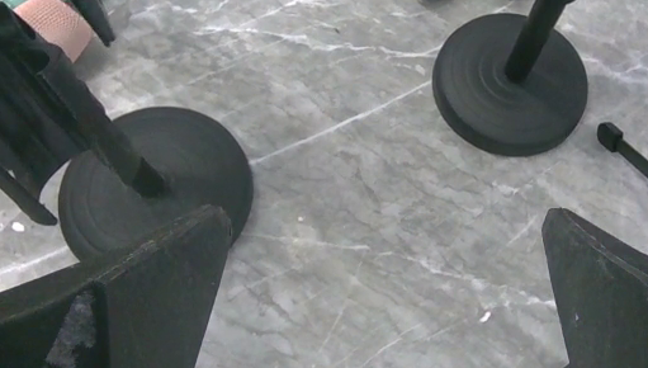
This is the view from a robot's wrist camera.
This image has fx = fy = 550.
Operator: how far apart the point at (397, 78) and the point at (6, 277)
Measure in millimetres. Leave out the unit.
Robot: 273
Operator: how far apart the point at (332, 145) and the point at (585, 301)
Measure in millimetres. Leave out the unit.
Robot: 271
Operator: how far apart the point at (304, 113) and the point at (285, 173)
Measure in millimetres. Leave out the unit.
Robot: 45
